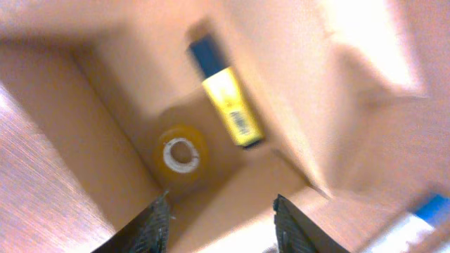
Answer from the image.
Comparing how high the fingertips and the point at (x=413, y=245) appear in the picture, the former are higher.
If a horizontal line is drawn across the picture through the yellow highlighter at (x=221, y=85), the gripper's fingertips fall below it.
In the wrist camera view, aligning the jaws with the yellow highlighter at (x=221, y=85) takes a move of 0.3 cm to the left and 1.5 cm up.
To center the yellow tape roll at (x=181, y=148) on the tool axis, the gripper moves 4.4 cm to the left and 5.0 cm down.
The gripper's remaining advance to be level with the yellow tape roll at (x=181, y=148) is 13.6 cm.
